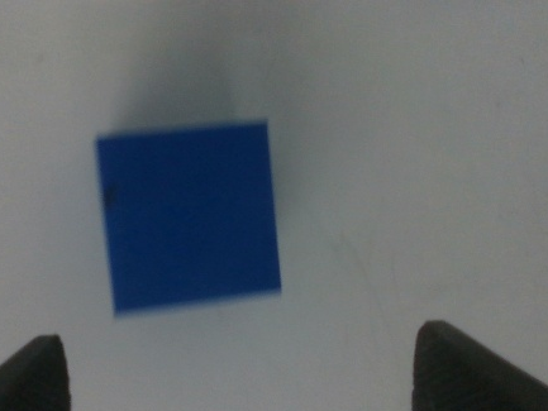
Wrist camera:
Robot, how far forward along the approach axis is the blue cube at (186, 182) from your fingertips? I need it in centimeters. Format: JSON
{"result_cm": 5.7}
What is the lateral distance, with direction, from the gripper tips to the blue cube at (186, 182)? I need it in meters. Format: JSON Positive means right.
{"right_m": -0.016}
